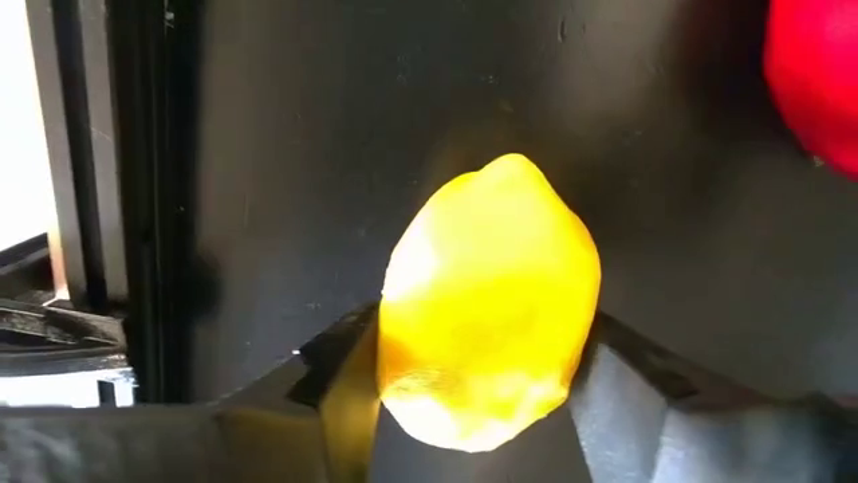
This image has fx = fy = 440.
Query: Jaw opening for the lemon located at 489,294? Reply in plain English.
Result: Edge to edge, the lemon located at 489,294 spans 4.0cm.
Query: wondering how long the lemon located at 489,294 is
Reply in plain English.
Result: At full length, the lemon located at 489,294 measures close to 6.1cm.
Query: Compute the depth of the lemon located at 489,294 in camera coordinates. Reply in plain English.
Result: Along the camera's viewing axis, the lemon located at 489,294 is 7.9cm out.
